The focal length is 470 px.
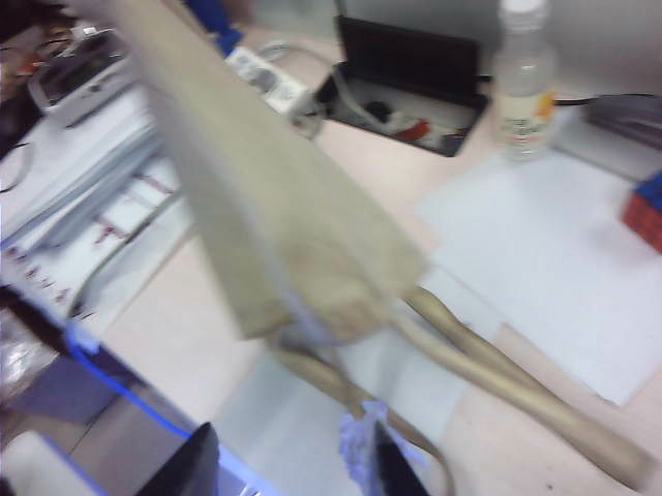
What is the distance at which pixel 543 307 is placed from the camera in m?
0.49

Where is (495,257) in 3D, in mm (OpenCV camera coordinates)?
(181, 13, 536)

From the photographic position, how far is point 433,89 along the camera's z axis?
68.8 cm

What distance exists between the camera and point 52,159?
0.74m

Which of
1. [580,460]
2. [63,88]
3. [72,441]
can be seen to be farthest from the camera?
[72,441]

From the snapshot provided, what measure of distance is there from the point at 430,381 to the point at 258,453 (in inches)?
7.87

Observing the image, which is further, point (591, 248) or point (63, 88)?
point (63, 88)

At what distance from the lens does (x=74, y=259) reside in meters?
0.69

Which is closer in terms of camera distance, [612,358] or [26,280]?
[612,358]

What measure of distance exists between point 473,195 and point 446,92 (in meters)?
0.18

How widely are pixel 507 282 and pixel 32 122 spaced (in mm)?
860

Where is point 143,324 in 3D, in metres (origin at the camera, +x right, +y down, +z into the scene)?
(-0.258, 0.105, 0.629)

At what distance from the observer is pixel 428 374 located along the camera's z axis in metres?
0.49

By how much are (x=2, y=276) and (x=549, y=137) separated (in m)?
0.81

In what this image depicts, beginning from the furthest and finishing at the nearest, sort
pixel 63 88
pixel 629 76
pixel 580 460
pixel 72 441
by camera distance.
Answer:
1. pixel 72 441
2. pixel 63 88
3. pixel 629 76
4. pixel 580 460

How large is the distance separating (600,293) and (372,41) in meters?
0.46

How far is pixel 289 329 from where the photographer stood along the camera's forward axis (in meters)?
0.56

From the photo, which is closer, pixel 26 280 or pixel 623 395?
pixel 623 395

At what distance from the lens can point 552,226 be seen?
536mm

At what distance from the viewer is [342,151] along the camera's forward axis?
68.0cm

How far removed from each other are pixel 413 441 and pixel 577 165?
1.221 ft

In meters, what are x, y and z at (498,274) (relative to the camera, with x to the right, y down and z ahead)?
(0.180, 0.031, 0.526)

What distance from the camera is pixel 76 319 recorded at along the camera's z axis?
66.6 centimetres
